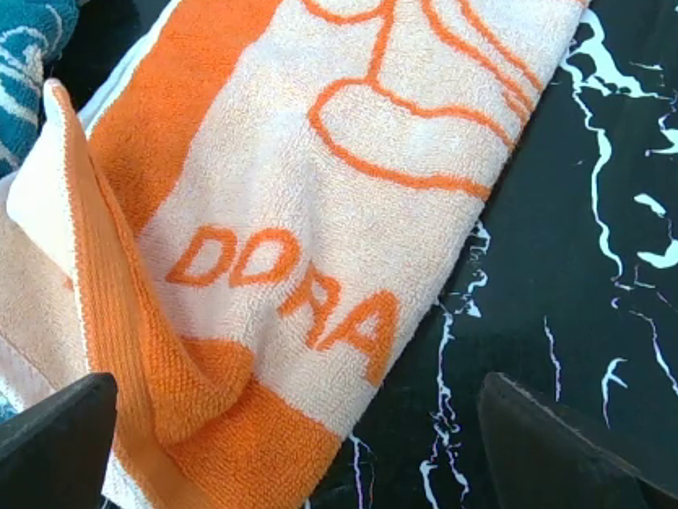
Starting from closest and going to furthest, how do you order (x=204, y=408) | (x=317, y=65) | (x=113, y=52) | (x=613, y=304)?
(x=204, y=408), (x=613, y=304), (x=317, y=65), (x=113, y=52)

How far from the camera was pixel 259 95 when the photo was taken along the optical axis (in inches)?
10.31

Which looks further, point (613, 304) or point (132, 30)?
point (132, 30)

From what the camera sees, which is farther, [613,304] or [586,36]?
[586,36]

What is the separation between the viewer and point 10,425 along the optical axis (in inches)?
4.11

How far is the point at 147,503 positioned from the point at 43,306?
97mm

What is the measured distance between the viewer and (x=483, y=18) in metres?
0.27

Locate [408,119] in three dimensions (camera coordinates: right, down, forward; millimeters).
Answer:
(26, -50, 247)

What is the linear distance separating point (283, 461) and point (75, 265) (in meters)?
0.08

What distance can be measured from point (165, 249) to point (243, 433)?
8.0cm

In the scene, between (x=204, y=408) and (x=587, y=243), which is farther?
(x=587, y=243)

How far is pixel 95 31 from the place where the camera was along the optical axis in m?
0.32

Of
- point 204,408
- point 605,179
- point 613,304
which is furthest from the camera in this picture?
point 605,179

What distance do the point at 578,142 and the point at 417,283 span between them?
8.7 centimetres

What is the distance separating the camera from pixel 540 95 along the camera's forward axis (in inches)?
9.94

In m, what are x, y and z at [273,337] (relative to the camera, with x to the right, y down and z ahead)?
(-0.021, 0.027, 0.202)

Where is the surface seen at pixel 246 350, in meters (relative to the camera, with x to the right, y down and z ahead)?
(-0.029, 0.030, 0.194)

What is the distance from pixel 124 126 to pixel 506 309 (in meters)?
0.17

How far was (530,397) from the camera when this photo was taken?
0.12m

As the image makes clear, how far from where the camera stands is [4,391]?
204mm

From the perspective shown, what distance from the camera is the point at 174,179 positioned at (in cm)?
24.9

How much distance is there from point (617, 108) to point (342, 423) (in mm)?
159

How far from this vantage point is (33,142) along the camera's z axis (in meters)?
0.26
